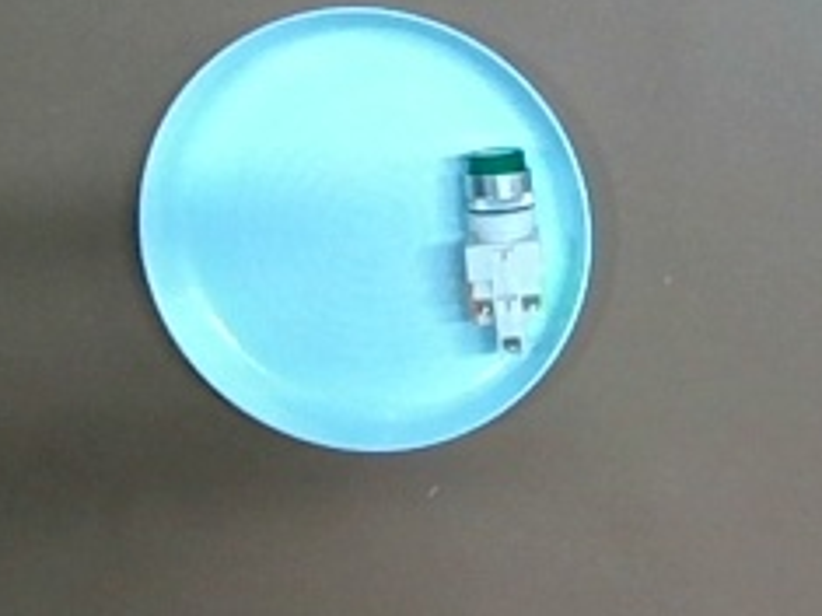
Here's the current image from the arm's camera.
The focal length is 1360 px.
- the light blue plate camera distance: 56 cm.
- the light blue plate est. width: 18 cm.
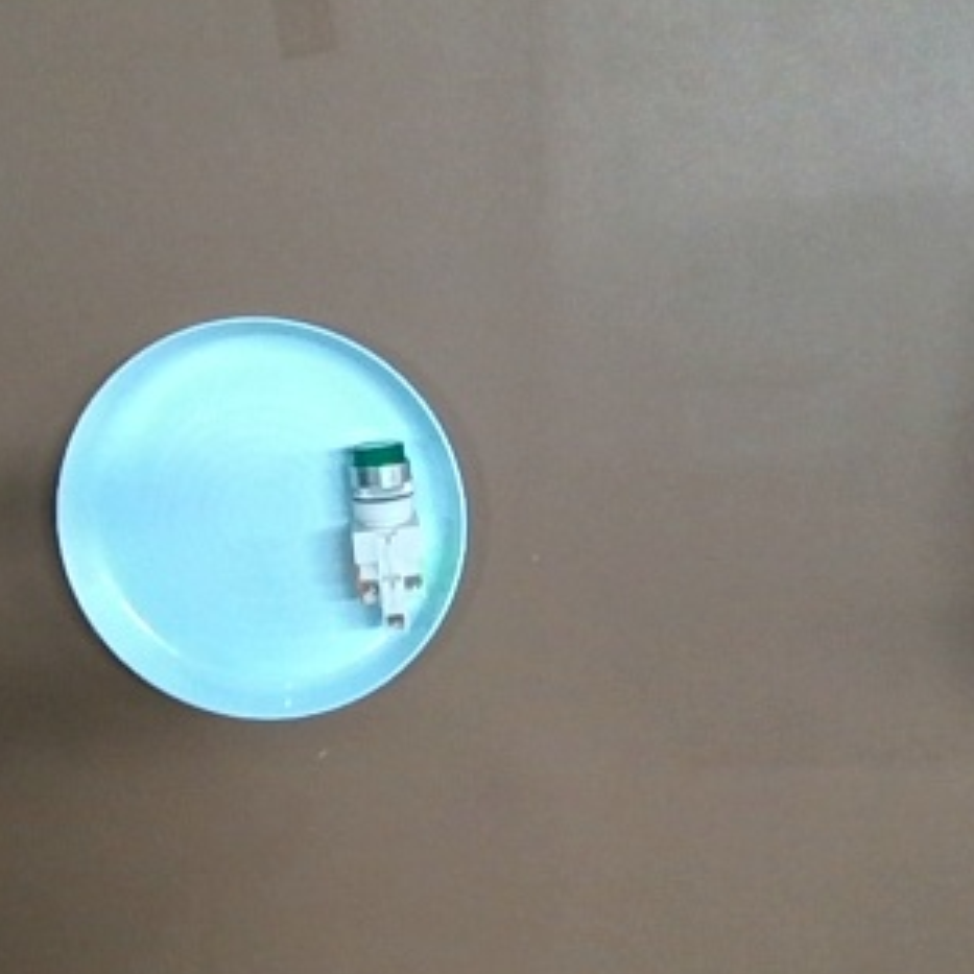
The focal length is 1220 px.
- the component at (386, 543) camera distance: 52 cm.
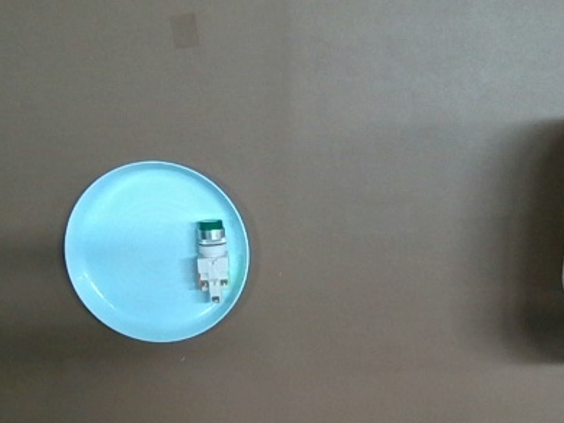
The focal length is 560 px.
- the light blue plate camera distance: 57 cm.
